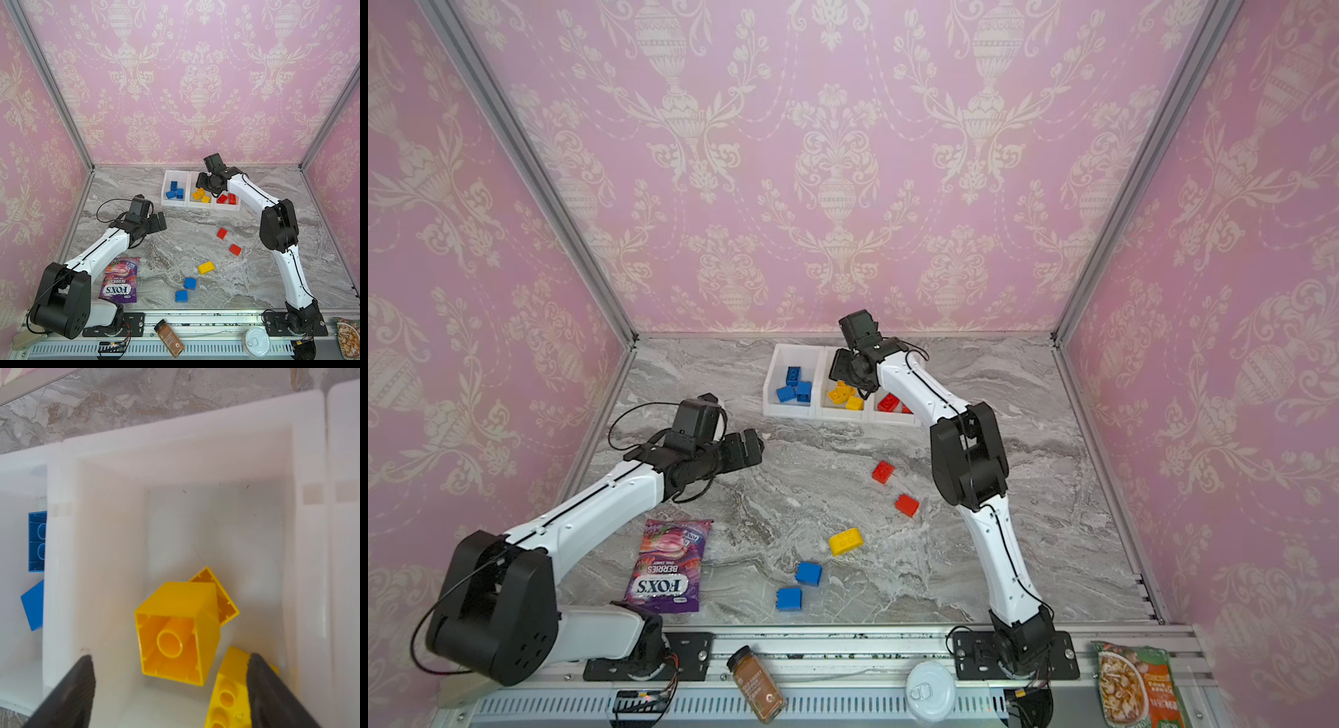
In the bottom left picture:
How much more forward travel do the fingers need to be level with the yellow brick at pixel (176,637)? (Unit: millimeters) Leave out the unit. 20
